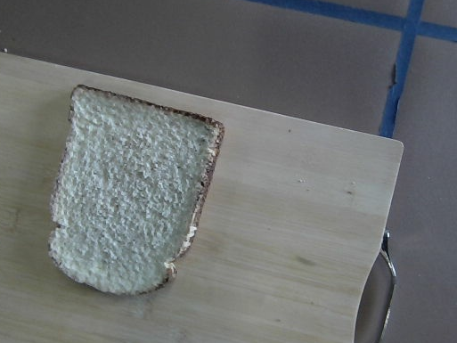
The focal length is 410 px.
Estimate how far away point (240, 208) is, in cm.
30.2
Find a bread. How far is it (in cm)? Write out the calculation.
Location: (139, 161)
Endpoints: (101, 290), (150, 103)
Size in pixels = √((150 - 101)² + (290 - 103)²) = 193 px
Physical size ≈ 14.1 cm
Distance from the camera = focal length × physical size / size in pixels = 410 × 14.1 / 193 = 30.0 cm
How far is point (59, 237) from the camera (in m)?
0.301
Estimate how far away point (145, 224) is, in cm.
29.9
